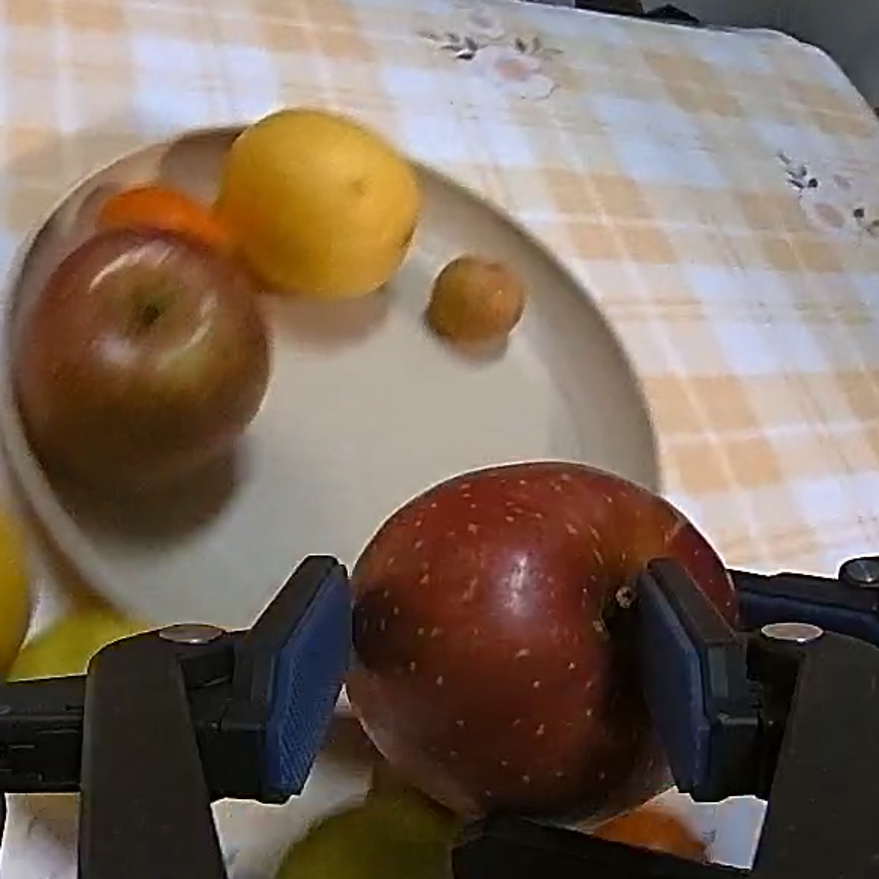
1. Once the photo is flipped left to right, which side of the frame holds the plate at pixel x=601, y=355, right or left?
left
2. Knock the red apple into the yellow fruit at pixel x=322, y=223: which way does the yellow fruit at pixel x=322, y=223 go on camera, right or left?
left
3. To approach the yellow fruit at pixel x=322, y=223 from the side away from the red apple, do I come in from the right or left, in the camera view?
left
